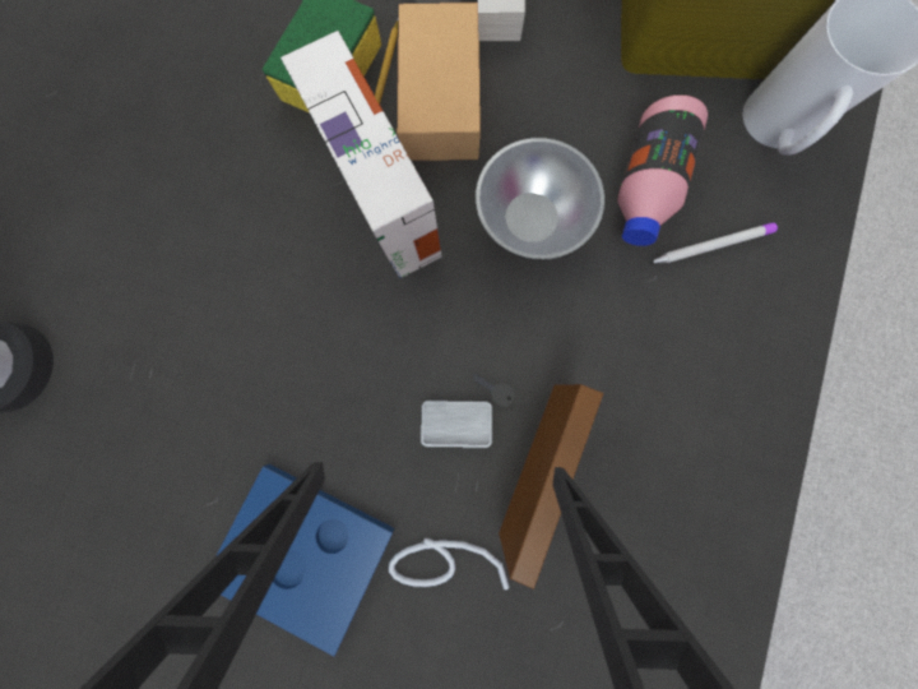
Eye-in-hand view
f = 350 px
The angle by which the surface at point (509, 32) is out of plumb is 0°.
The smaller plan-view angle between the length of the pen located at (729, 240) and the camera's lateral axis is 16°.
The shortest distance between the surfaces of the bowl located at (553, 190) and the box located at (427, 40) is 2.7 cm.
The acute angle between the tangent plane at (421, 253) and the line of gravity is 0°.
